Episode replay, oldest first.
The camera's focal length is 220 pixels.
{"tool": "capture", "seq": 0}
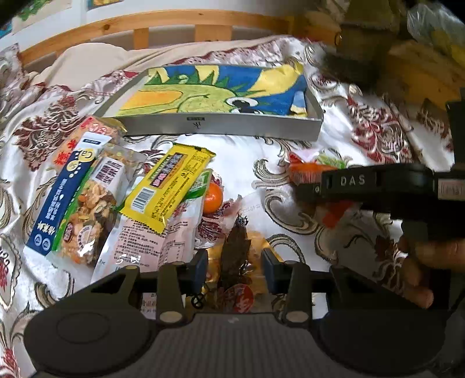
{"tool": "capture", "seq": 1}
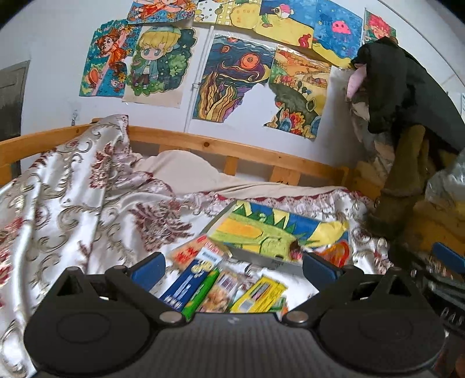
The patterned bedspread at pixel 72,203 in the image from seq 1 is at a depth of thirty-eight centimetres.
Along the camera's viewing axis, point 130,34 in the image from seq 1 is sixty-two centimetres out.
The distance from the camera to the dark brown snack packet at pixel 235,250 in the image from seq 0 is fifteen centimetres.
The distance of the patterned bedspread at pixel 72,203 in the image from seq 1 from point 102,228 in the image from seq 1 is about nine centimetres.
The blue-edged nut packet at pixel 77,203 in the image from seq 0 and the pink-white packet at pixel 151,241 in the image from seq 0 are eight centimetres apart.
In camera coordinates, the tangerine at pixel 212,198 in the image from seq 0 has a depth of twenty-one centimetres.
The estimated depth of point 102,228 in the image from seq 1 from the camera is forty centimetres.
